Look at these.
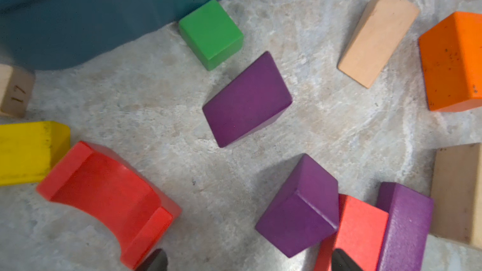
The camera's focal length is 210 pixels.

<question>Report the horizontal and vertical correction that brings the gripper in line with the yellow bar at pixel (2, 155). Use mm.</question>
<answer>Slide 125mm to the left and 31mm up.</answer>
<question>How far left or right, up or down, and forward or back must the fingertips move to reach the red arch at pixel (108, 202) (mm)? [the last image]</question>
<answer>74mm to the left, 9mm up and 23mm forward.</answer>
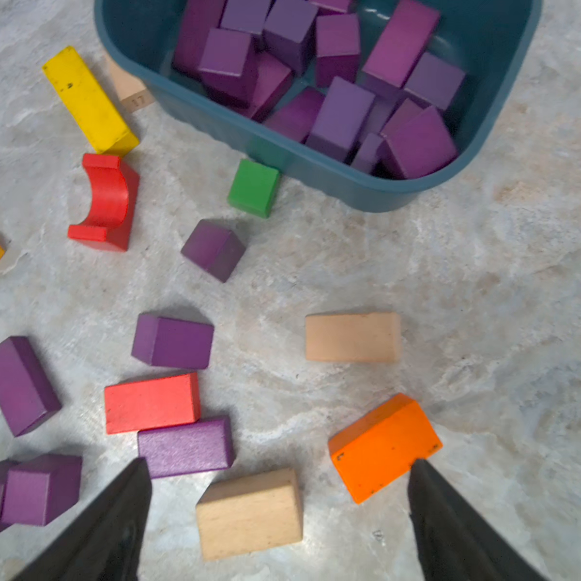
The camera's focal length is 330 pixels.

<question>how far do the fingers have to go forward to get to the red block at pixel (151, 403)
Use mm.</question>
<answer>103mm from the fingertips.</answer>
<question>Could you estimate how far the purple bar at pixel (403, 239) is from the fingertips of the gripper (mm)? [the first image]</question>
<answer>Approximately 100mm.</answer>
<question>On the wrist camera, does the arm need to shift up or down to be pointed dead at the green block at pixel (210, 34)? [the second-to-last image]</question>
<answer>Up, in its own frame.</answer>
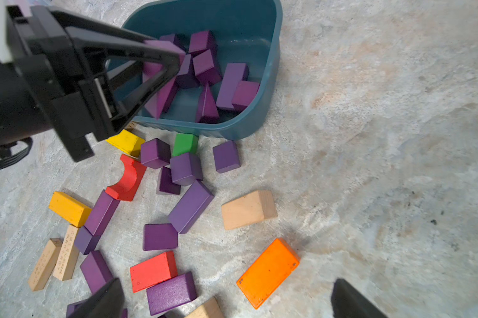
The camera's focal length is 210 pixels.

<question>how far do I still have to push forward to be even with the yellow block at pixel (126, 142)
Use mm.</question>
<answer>Roughly 255mm.</answer>
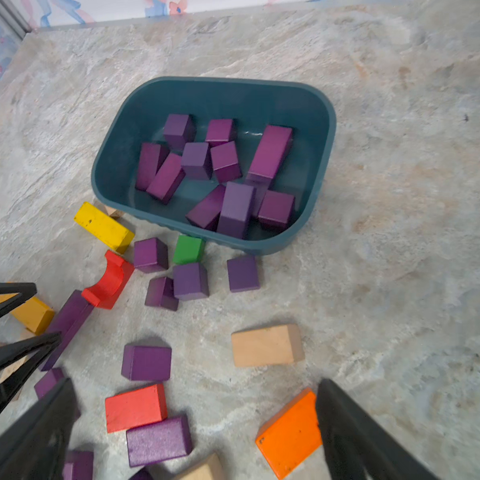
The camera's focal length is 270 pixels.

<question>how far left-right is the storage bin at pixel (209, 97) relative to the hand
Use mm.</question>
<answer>From here, 6mm to the right.</answer>
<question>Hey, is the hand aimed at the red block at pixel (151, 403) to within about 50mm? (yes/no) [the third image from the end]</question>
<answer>No</answer>
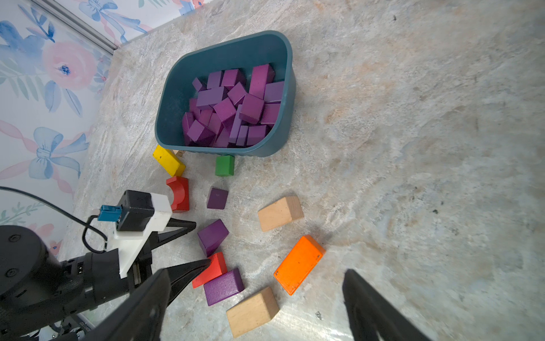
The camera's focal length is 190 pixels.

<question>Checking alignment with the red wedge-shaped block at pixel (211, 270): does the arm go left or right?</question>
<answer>Left!</answer>
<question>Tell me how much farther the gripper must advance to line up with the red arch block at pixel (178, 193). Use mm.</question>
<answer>Around 247mm to go.</answer>
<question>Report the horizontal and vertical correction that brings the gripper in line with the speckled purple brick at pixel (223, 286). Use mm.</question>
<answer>Go 57mm to the left and 186mm down.</answer>
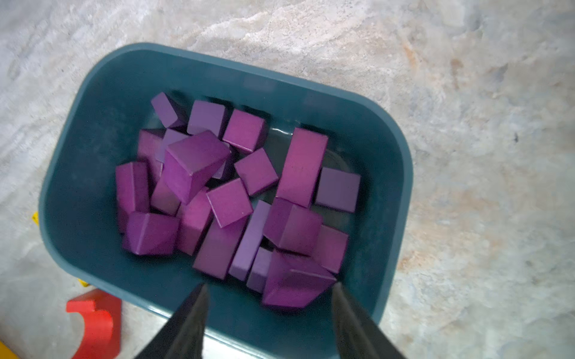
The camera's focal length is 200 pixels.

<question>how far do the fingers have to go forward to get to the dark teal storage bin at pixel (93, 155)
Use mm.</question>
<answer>83mm or so.</answer>
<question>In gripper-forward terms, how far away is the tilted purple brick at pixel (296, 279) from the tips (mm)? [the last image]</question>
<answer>Looks like 21mm.</answer>
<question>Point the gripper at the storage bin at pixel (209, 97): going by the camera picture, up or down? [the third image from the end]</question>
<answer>That's a move up.</answer>
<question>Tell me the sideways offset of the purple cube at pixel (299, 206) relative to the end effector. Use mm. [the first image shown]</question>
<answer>Approximately 26mm to the right.</answer>
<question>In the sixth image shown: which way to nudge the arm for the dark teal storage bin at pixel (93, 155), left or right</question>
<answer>Left, as far as I can tell.</answer>
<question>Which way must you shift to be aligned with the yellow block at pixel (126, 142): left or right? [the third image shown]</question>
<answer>I'm going with left.</answer>
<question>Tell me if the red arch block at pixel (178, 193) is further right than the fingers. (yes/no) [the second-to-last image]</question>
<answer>No</answer>
